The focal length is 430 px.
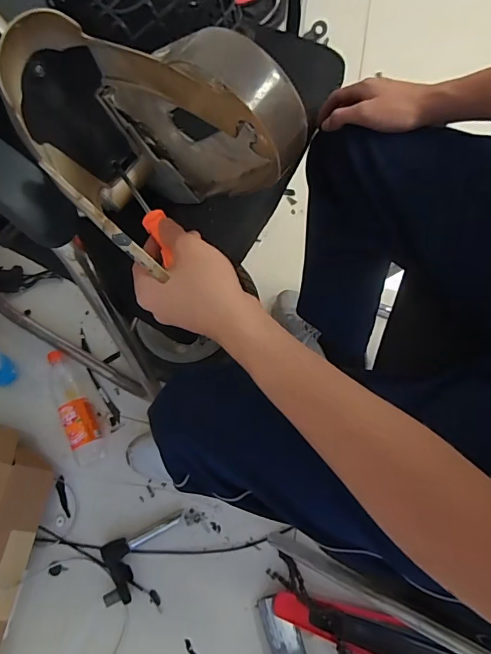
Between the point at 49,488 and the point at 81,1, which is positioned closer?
the point at 81,1

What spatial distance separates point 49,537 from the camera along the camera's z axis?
0.758 m

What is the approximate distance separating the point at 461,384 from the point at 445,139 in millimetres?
269

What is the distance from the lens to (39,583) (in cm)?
71.4

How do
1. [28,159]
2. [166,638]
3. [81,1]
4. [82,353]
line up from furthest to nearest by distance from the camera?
[82,353], [166,638], [81,1], [28,159]

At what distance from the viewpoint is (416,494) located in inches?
10.88

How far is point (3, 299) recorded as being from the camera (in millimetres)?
873

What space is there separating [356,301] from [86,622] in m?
0.719

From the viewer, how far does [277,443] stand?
1.321 ft

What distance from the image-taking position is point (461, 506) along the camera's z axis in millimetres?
277

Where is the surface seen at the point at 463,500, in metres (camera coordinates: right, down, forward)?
(0.122, 0.102, 0.281)

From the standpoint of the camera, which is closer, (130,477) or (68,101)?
(68,101)

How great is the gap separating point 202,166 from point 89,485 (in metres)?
0.652

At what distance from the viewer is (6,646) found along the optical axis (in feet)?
2.242

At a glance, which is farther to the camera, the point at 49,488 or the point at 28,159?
the point at 49,488

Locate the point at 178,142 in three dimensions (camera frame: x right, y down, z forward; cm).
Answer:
(-7.2, -18.5, 42.1)

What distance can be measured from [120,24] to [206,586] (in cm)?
86.8

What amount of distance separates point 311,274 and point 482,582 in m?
0.490

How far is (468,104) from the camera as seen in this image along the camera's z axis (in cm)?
46.6

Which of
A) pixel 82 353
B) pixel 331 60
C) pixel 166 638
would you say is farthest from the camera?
pixel 82 353

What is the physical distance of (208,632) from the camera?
756 millimetres

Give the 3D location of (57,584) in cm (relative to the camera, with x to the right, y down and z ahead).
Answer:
(-34.2, 46.1, 72.1)

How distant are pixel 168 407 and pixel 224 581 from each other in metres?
0.529
